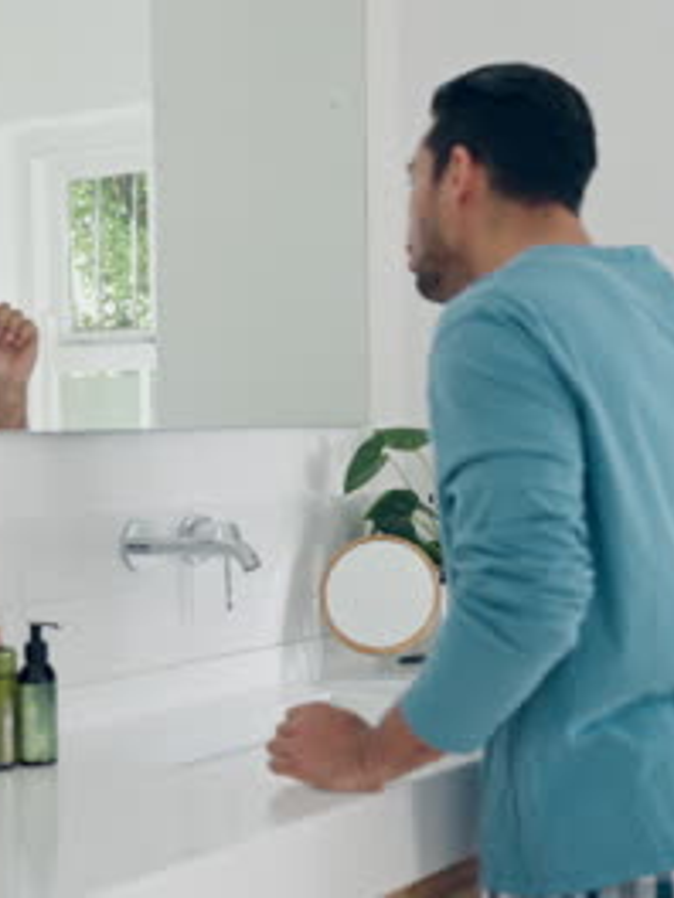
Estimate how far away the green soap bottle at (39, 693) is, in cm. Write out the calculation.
Endpoints: (37, 621), (37, 766)
True size ~ 15.2 cm
Size in pixels = 766 - 621 = 145 px
Focal length ~ 1780 px
Depth = focal length * true size / size in pixels = 1780 * 15.2 / 145 = 186.6 cm
